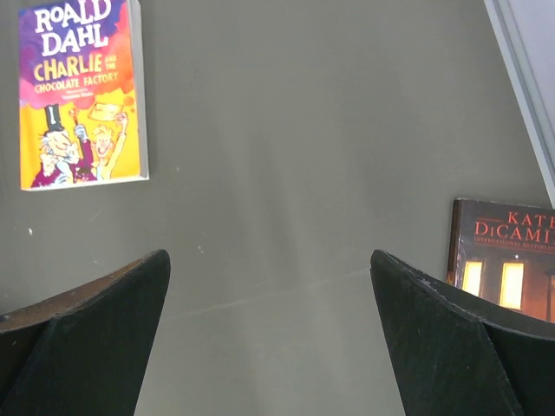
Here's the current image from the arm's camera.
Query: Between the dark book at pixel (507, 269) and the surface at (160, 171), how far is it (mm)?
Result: about 345 millimetres
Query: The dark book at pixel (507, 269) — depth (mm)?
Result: about 306 millimetres
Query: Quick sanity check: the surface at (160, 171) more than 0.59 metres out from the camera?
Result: no
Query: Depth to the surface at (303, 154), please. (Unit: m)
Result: about 0.340 metres
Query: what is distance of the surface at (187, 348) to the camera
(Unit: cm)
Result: about 33.1 centimetres
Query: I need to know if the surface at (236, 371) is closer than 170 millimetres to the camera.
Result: no
